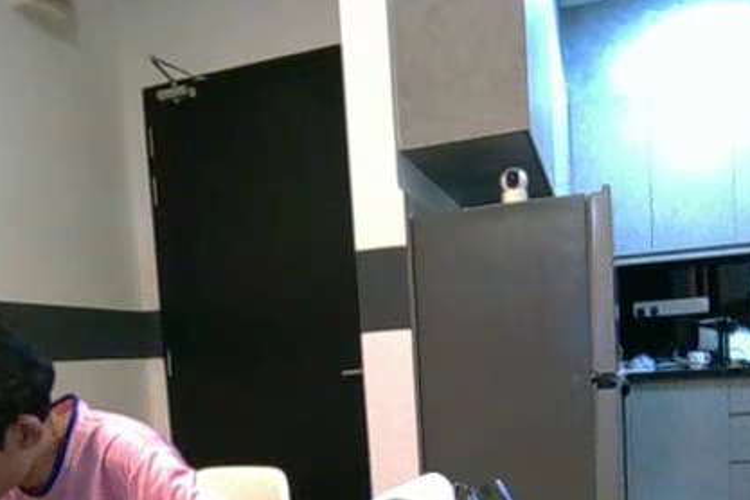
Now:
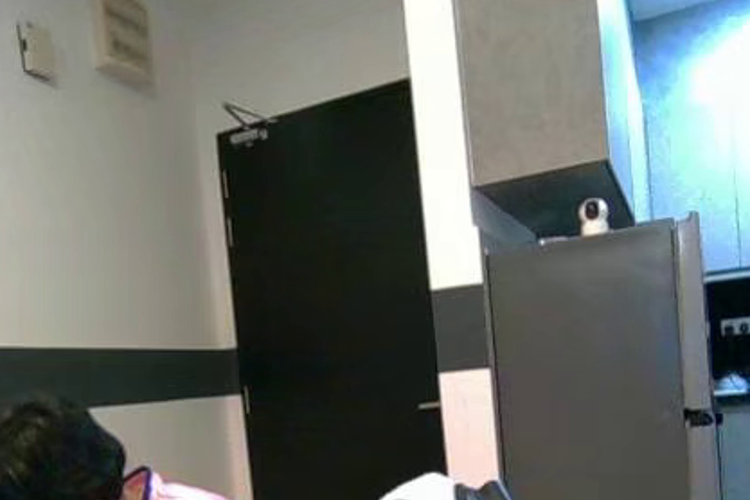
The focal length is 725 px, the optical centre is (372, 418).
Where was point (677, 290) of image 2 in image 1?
[588, 259]
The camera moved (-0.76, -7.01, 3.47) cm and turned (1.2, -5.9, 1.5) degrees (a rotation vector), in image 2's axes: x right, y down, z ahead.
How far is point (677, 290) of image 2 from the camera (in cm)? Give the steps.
Same point in image 1: (588, 259)
Lens distortion: small
Corrected for the turn = (588, 259) rotated by (-1.2, 5.9, -1.5) degrees = (667, 263)
Parallax in y = 263 - 290 = -27 px
Pixels from centre = 263 - 418 = -155 px
Depth = (focal length × move down - pixels from centre × move ahead) / parallax = (725 × (-7.01) - (-155) × 3.47) / (-27) = (-5082.25 - (-537.85)) / (-27) = -4544.4 / (-27) = 168.3 cm
